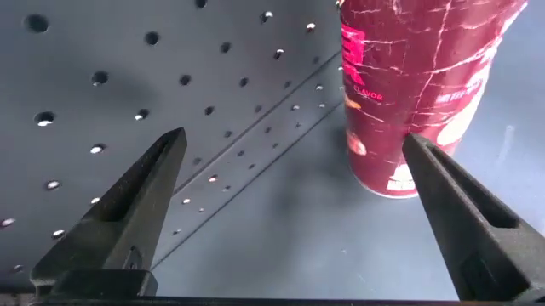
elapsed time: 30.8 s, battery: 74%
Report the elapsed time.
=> 30.8 s
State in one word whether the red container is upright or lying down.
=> Upright
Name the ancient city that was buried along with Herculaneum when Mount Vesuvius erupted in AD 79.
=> Pompeii
Let me know the depth of pixel x=267, y=189. Report lengths in millimeters.
=> roughly 214 mm
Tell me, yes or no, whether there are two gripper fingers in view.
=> Yes, there are two.
i need the depth for pixel x=389, y=206
Report lengths in millimeters.
=> roughly 195 mm
Find the depth of the chips can at x=409, y=93. Report lengths in millimeters.
=> roughly 111 mm
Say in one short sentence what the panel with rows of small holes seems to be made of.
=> It seems to be made of grey painted metal.
